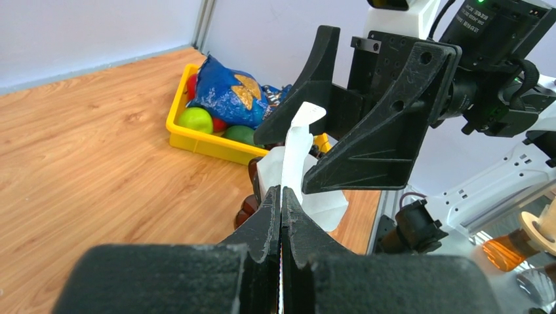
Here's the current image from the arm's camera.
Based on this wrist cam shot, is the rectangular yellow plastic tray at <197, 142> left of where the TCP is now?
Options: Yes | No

Yes

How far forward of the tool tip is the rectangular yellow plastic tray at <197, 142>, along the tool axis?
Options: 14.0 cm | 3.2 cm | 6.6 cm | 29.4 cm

29.4 cm

